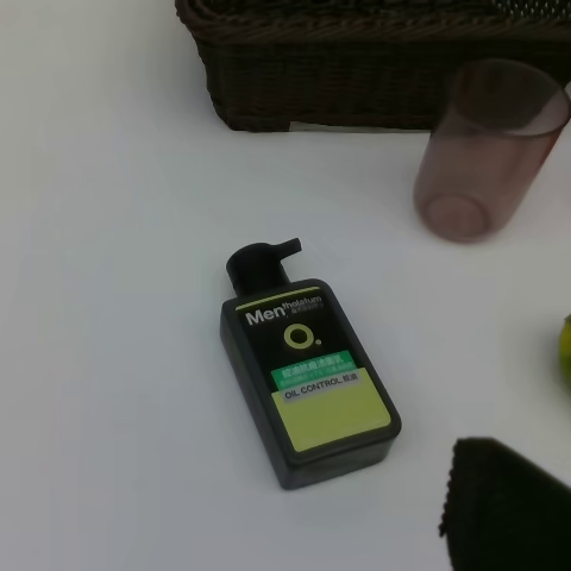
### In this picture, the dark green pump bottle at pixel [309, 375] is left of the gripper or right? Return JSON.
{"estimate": "right"}

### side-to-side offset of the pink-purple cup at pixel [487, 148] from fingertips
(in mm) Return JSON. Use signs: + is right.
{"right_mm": 160}

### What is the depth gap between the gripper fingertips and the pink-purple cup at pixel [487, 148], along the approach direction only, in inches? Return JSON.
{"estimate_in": 11.8}

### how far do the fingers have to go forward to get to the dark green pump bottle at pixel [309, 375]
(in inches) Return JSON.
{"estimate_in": 9.0}

